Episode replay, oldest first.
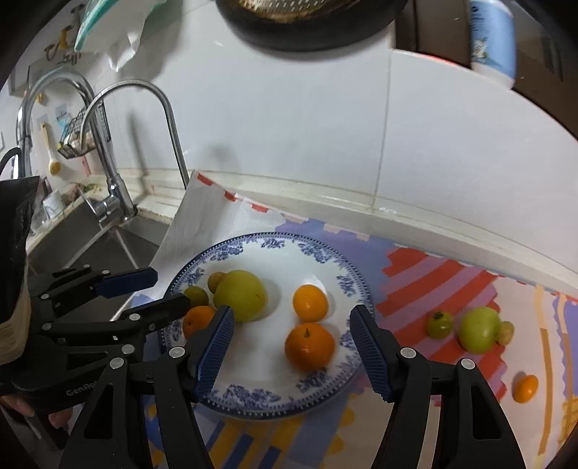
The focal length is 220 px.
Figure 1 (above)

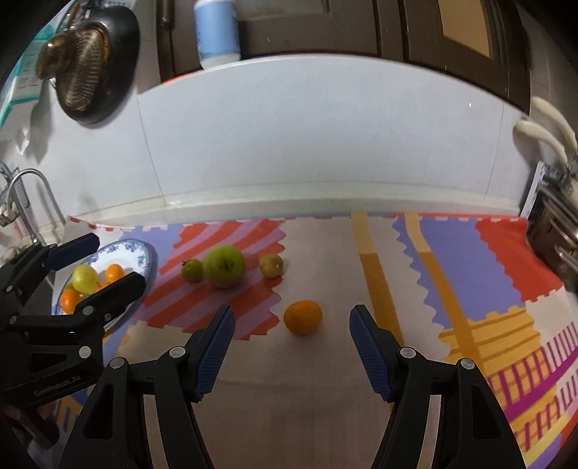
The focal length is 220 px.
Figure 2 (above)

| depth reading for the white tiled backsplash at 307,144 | 28 centimeters. |
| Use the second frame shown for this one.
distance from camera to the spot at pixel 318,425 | 13 centimeters. |
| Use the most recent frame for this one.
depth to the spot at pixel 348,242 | 29 centimeters. |
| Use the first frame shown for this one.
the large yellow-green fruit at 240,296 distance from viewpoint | 19 centimeters. |
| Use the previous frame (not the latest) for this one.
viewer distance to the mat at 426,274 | 24 centimeters. |
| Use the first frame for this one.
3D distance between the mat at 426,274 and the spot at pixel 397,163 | 14 centimeters. |
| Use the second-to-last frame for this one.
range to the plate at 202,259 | 26 centimeters. |
